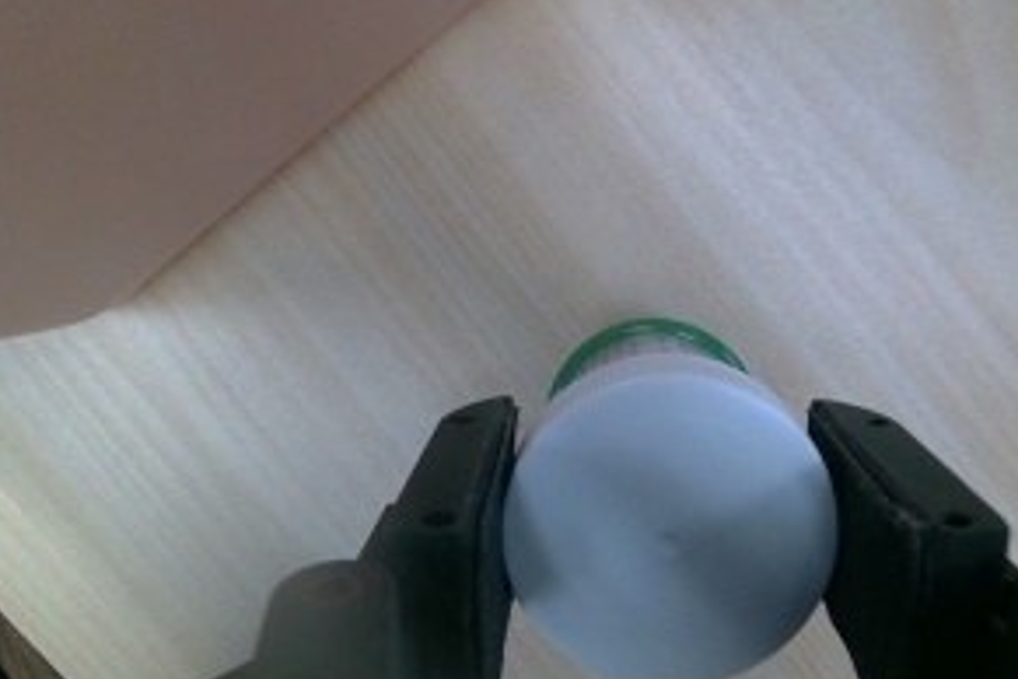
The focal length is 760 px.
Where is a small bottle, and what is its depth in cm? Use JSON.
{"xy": [669, 495], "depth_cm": 8.6}
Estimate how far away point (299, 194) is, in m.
0.157
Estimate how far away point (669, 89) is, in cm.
14.8
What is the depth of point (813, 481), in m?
0.087
